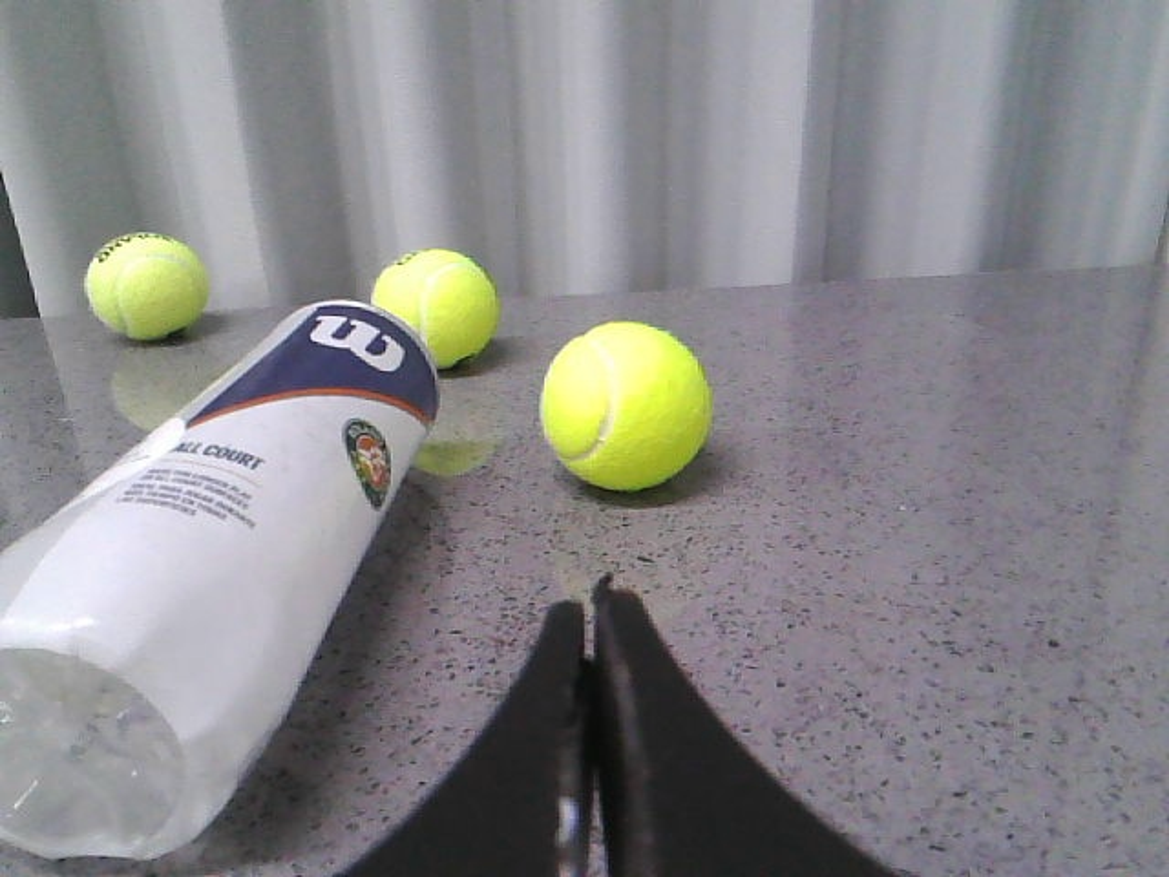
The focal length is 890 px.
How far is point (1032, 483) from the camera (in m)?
0.343
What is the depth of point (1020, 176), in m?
0.634
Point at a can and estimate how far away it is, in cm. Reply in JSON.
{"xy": [203, 585], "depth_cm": 19.3}
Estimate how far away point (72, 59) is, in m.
0.584
